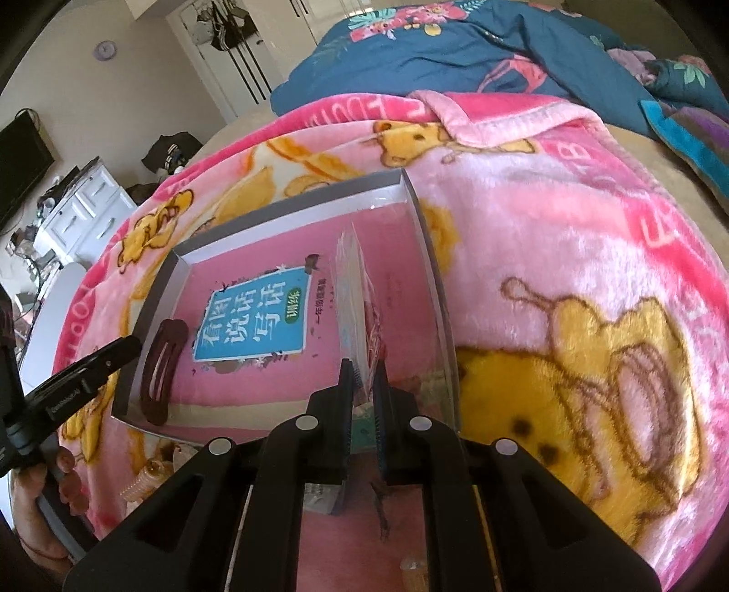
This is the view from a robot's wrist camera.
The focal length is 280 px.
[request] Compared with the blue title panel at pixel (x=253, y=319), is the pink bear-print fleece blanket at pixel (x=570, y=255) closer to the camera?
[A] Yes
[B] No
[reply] A
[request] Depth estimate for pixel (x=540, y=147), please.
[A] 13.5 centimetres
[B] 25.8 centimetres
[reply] B
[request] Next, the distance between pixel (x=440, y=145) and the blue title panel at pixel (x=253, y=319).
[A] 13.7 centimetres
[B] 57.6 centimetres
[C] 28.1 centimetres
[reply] C
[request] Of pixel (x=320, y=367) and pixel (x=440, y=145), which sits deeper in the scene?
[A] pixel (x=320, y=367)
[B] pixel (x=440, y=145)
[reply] B
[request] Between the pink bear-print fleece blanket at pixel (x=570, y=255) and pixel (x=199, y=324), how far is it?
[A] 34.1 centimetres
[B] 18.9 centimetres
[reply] A
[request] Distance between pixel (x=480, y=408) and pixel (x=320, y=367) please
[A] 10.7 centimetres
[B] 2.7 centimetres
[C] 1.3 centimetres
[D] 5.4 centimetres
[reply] A
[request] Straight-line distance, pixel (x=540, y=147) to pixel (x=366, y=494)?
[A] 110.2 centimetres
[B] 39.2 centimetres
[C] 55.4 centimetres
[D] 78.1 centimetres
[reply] B
